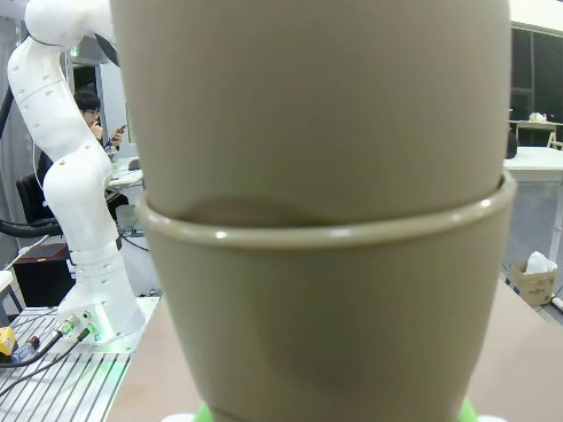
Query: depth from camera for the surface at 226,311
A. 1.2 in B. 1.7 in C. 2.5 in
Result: C.
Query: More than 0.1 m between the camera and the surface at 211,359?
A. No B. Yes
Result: A.
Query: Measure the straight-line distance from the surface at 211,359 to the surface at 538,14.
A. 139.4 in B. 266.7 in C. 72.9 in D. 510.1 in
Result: B.
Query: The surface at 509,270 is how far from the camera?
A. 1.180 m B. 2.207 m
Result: B.
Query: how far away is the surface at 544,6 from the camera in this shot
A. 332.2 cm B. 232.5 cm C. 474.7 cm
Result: C.
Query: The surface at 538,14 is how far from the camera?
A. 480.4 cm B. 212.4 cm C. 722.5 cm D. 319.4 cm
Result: A.
